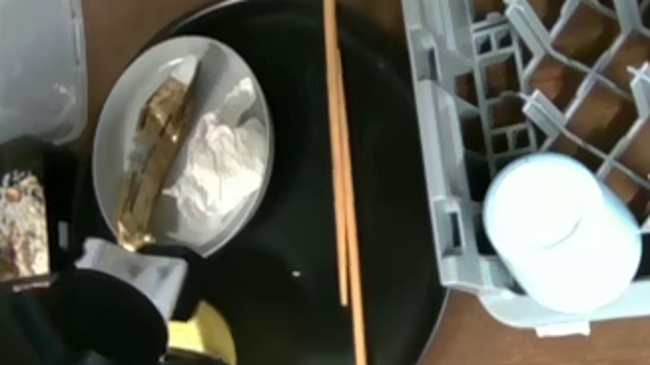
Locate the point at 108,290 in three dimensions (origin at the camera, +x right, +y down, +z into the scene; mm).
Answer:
(-97, 49, 302)

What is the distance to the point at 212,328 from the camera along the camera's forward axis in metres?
0.493

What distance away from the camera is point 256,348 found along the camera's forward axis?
19.81 inches

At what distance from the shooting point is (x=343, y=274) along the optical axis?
46.1 cm

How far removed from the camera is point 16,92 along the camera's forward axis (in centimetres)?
56.4

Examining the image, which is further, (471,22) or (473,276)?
(471,22)

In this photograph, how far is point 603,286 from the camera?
325mm

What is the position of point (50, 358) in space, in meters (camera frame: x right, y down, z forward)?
(-0.103, 0.067, 0.254)

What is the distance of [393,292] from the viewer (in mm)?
449

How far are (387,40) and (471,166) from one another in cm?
12.5

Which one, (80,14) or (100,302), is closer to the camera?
(100,302)

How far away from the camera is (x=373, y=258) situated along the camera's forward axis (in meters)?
0.459

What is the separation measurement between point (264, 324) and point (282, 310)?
1.9cm

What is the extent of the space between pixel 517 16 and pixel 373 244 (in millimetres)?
191

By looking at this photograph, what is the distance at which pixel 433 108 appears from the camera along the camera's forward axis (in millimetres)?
343

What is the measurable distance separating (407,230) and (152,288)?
17.4cm

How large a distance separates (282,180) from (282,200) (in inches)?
0.61

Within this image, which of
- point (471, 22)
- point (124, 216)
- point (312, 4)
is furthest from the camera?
point (124, 216)

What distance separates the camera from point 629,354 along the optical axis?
372mm

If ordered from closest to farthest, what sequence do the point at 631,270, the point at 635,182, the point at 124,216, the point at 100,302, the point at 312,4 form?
the point at 100,302
the point at 631,270
the point at 635,182
the point at 312,4
the point at 124,216

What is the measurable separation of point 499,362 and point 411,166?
14.3cm

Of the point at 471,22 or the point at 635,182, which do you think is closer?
the point at 635,182

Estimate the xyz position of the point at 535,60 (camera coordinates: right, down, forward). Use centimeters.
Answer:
(13.3, -7.6, 39.7)
